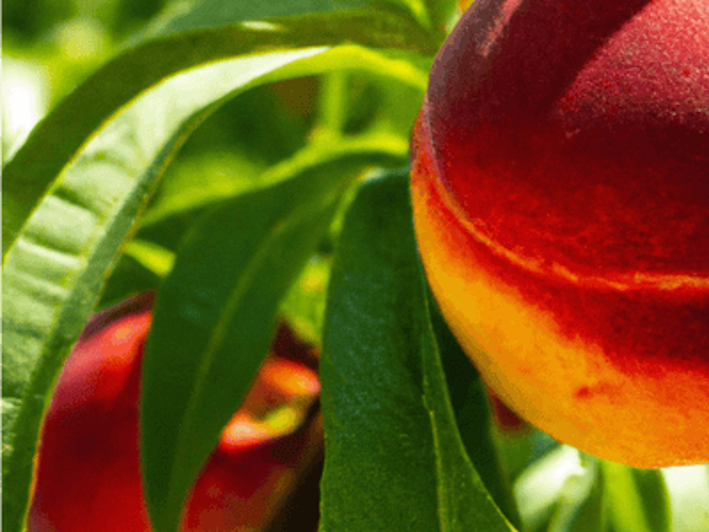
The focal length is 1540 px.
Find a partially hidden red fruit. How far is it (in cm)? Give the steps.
Location: (110, 470)
Endpoints: (29, 516), (316, 396)
Span in pixels = √((316 − 29)² + (516 − 396)²) = 311 px
Real span ≈ 6.3 cm
Depth = focal length × real span ÷ span in pixels = 1540 × 6.3 ÷ 311 = 31.2 cm
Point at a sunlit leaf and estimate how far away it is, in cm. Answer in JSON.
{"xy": [224, 323], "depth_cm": 30.5}
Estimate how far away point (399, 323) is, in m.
0.264
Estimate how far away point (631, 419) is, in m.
0.229
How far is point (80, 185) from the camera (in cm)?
25.4
